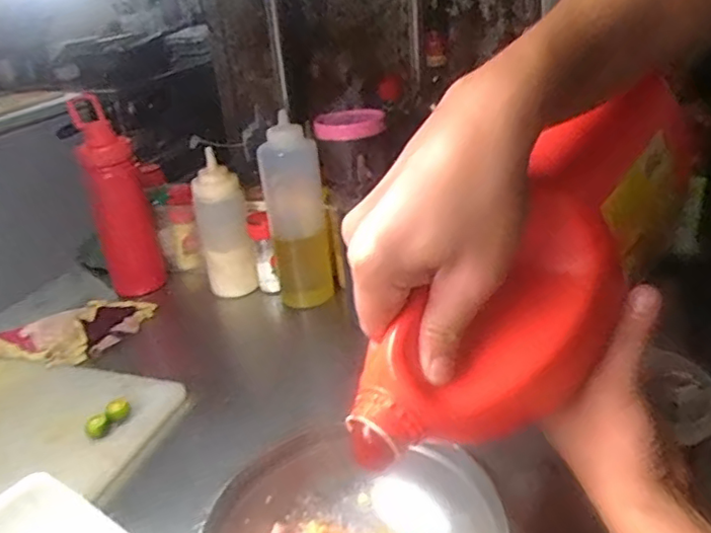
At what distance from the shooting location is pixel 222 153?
968 mm

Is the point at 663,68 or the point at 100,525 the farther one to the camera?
the point at 100,525

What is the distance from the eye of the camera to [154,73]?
70.4 centimetres

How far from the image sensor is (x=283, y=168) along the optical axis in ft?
2.365

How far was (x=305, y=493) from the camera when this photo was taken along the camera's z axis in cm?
46.2

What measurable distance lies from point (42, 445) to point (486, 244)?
48.6 centimetres

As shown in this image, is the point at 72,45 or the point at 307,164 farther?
the point at 307,164

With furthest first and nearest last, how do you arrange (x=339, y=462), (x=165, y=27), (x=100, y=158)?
(x=100, y=158) → (x=165, y=27) → (x=339, y=462)

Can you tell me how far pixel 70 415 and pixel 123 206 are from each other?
42.6 centimetres

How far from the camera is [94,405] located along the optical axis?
604 mm

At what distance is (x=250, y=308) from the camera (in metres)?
0.857

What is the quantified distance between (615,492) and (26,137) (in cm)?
72.4

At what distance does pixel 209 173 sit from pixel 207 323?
20.0cm

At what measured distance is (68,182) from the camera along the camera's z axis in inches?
33.17

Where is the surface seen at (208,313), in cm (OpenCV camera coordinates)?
(-19.7, 6.3, 81.3)

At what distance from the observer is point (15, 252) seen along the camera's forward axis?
0.921 meters

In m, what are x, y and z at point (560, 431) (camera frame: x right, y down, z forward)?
(0.123, 0.098, 0.364)

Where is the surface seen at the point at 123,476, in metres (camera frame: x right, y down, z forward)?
(-0.204, 0.184, 0.532)

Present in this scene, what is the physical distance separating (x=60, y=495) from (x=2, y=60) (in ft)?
1.418

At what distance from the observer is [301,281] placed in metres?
0.801

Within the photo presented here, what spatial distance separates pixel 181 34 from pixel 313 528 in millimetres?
499

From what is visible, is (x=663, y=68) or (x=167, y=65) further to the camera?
(x=167, y=65)

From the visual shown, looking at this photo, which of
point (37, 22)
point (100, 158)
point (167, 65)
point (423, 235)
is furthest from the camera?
point (100, 158)
